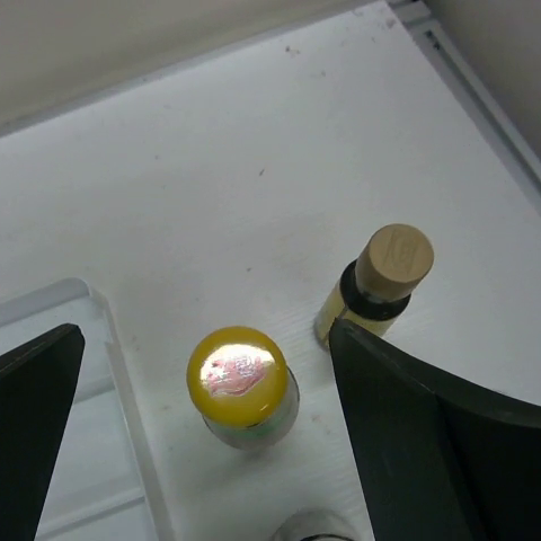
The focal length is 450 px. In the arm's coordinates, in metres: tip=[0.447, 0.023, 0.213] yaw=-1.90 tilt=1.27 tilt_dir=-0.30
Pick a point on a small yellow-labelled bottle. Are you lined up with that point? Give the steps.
Small yellow-labelled bottle: at (241, 382)
Spot straight below the gripper: (204, 332)
Offset right in the image ≈ 0.012 m
Offset up in the image ≈ -0.018 m
Image right, in the arm's axes = (cos(yaw), sin(yaw)) = (cos(-1.90), sin(-1.90)) = (-0.323, -0.946)
Image up, in the arm's axes = (-sin(yaw), cos(yaw)) = (0.946, -0.323)
Move = offset right × image right + offset up × image up = 0.012 × (-0.323, -0.946) + (-0.018) × (0.946, -0.323) = (-0.021, -0.006) m
New position = tip + move = (0.447, 0.023) + (-0.021, -0.006) = (0.426, 0.017) m
Distance to move = √((-0.021)² + (-0.006)²) = 0.022 m
Lined up (within 0.02 m)? 0.022 ≥ 0.02, so no
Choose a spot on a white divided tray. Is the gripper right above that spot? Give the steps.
White divided tray: at (98, 496)
Spot straight below the gripper: (204, 332)
Offset right in the image ≈ -0.106 m
Offset up in the image ≈ -0.063 m
Image right, in the arm's axes = (cos(yaw), sin(yaw)) = (cos(-1.90), sin(-1.90)) = (-0.323, -0.946)
Image up, in the arm's axes = (-sin(yaw), cos(yaw)) = (0.946, -0.323)
Move = offset right × image right + offset up × image up = -0.106 × (-0.323, -0.946) + (-0.063) × (0.946, -0.323) = (-0.025, 0.121) m
New position = tip + move = (0.447, 0.023) + (-0.025, 0.121) = (0.422, 0.144) m
Distance to move = √((-0.025)² + 0.121²) = 0.124 m
Lined up (within 0.02 m)? 0.124 ≥ 0.02, so no
